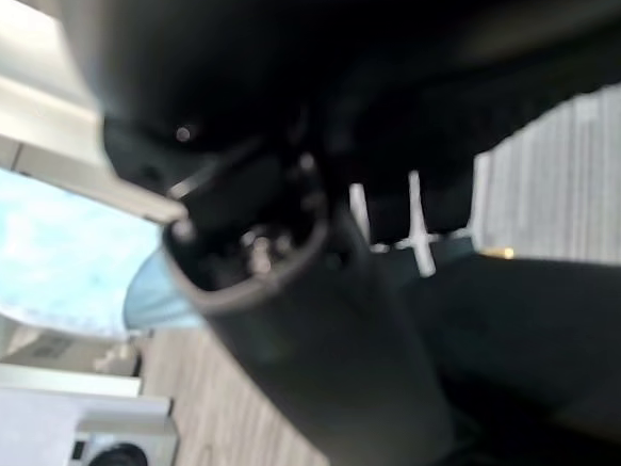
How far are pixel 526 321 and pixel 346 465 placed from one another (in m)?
0.061

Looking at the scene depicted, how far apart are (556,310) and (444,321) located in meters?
0.028

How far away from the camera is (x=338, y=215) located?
0.215 feet

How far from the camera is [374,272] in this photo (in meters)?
0.069

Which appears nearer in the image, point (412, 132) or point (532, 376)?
point (412, 132)

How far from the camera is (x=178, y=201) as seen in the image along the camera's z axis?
64 millimetres

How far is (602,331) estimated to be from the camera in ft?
0.271

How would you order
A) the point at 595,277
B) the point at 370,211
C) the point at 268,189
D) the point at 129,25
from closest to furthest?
the point at 129,25 → the point at 268,189 → the point at 595,277 → the point at 370,211

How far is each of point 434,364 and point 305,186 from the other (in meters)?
0.062

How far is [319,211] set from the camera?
6.6cm

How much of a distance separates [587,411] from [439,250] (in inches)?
2.33

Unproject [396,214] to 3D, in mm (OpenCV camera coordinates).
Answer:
(32, -7, 122)

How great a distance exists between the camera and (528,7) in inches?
1.80

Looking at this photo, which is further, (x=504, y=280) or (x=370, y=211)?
(x=370, y=211)

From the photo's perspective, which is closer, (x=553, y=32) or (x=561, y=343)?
(x=553, y=32)

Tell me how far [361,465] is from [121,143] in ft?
0.285

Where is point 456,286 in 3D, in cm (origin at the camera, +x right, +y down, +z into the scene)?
(4.4, 1.6, 9.9)

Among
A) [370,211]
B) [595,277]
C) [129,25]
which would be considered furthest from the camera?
[370,211]

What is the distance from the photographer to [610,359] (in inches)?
3.10

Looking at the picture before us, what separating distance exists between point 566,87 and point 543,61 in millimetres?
10

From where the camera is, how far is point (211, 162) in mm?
60

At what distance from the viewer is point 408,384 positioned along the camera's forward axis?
7.4 cm

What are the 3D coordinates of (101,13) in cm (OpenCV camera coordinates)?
(-2.8, -2.9, 4.3)
